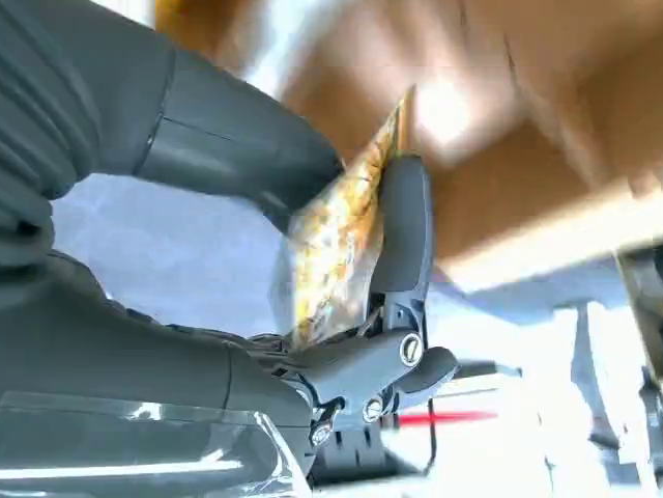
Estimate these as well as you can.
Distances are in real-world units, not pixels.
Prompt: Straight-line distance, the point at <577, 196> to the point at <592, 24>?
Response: about 6.6 centimeters

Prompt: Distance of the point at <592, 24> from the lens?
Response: about 16.4 centimeters

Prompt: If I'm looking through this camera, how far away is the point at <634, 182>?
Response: about 14.9 centimeters

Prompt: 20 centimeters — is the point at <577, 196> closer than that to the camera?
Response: yes

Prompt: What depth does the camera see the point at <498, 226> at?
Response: about 18.6 centimeters

